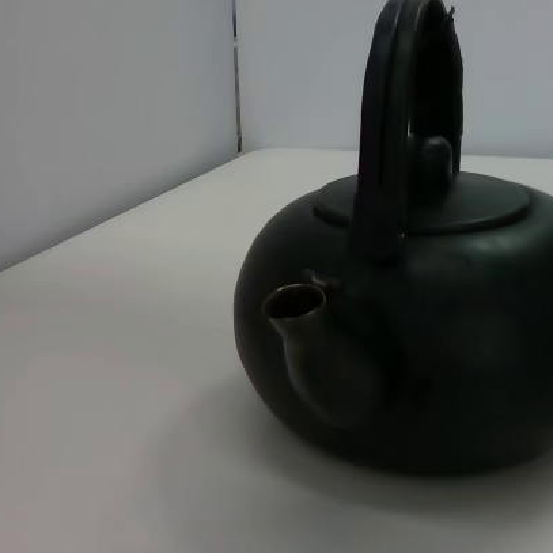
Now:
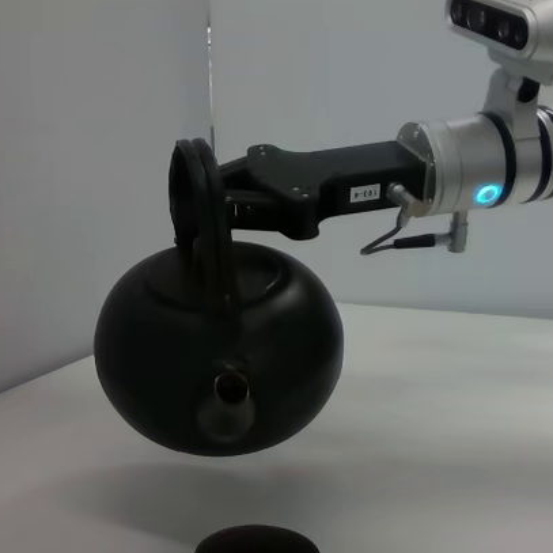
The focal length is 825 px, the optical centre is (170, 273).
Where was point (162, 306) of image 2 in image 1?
moved
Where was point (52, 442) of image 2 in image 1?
[24, 370]
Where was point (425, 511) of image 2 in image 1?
out of view
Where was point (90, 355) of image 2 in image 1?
[81, 232]
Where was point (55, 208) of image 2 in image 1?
[21, 35]
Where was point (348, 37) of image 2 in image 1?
out of view
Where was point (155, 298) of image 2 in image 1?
moved
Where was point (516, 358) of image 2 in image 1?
out of view
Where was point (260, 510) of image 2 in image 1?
[340, 498]
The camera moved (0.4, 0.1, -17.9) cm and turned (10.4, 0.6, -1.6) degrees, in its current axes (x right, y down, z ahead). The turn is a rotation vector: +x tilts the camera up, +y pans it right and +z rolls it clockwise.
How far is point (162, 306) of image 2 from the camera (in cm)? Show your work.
Same point in image 1: it moved, so can't triangulate
Depth: about 38.0 cm
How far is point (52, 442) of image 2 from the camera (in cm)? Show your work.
Same point in image 1: (24, 370)
Lens distortion: small
With the camera's turn undone = (24, 370) rotated by (-10.4, -0.6, 1.6) degrees = (4, 523)
Parallax in y = 523 - 442 = 81 px
Pixels from centre = 523 - 273 = 250 px
Depth = (focal length * move down - pixels from centre * move ahead) / parallax = (825 * 0.1 - 250 * (-17.9)) / 81 = (82.5 - (-4475)) / 81 = 4557.5 / 81 = 56.3 cm
